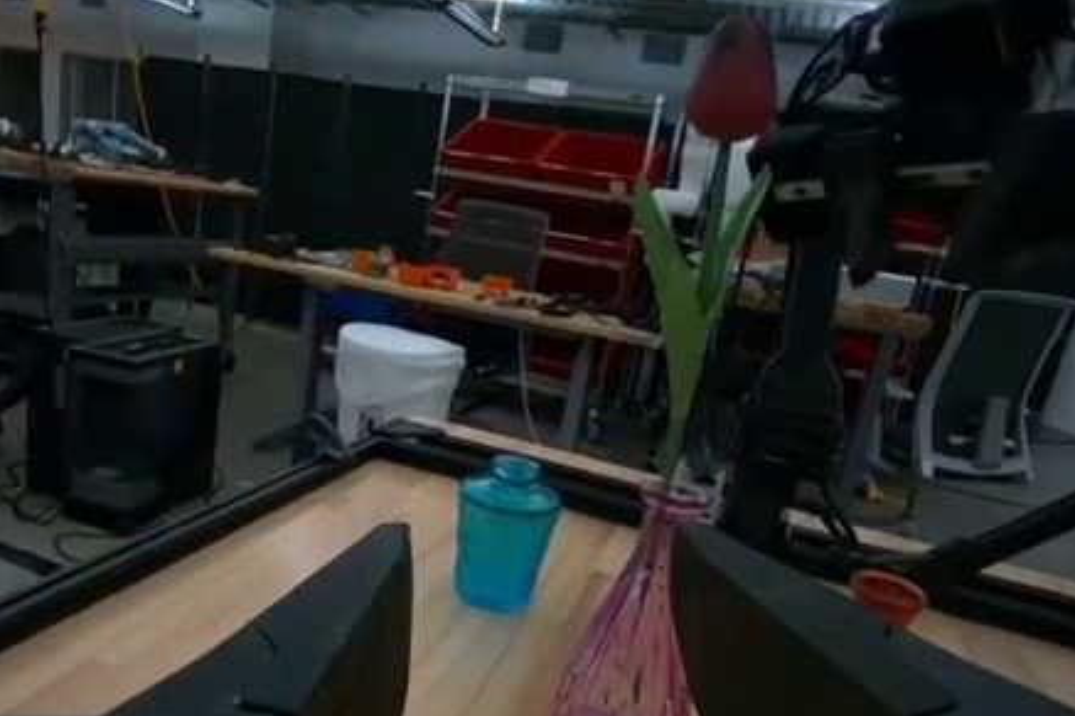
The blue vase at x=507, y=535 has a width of 62 millimetres.
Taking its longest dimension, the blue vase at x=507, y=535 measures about 107 millimetres.
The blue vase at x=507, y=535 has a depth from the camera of 522 millimetres.
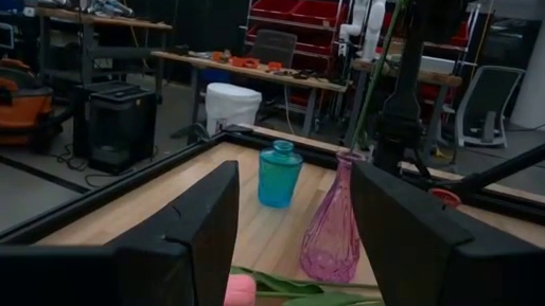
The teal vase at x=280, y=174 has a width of 64 millimetres.
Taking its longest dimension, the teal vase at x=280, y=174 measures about 106 millimetres.
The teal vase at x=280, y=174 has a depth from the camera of 521 millimetres.
